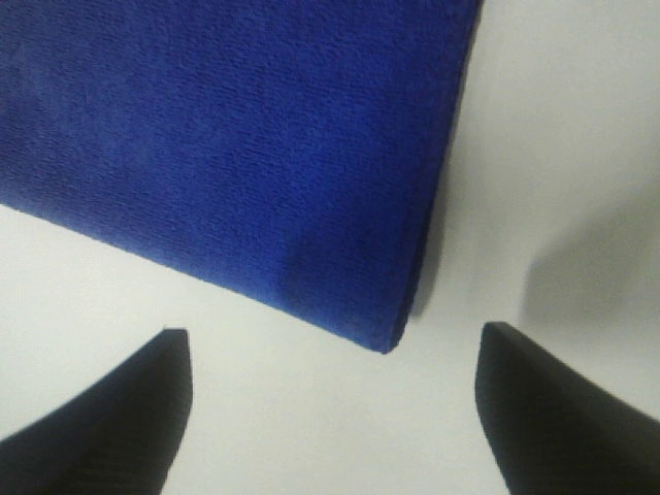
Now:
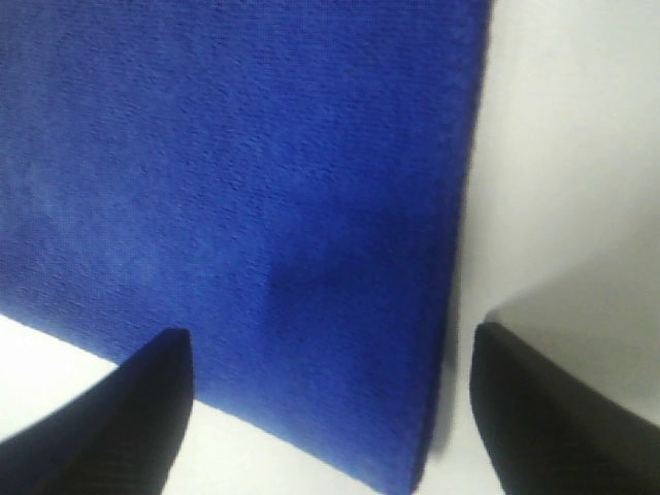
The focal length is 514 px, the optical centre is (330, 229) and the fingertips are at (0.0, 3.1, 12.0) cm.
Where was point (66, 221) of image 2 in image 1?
[58, 103]
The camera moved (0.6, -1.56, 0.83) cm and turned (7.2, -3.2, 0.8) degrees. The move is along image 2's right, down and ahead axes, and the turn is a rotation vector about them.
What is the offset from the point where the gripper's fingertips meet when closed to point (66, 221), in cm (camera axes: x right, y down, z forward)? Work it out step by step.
In image 1: (58, 103)
Lens distortion: small
Without the rotation = (58, 103) rotated by (-7.2, 3.2, -0.8) degrees = (98, 176)
Shift in y = 176 - 221 = -45 px
Pixels from centre = 176 - 229 = -53 px
Depth = (focal length · move down - pixels from centre · move ahead) / shift = (514 · (-1.56) - (-53) · 0.83) / (-45) = (-801.84 - (-43.99)) / (-45) = -757.85 / (-45) = 16.8 cm
Right of the camera = (x - centre x) · depth / focal length = (66 - 330) · 16.8 / 514 = -8.6 cm
Down from the camera = (y - centre y) · depth / focal length = (221 - 229) · 16.8 / 514 = -0.3 cm
Offset = (right, down, depth) - fingertips = (-8.6, -0.3, 16.8) - (0.0, 3.1, 12.0) = (-8.6, -3.4, 4.8) cm
Is that point where the fingertips would close? no
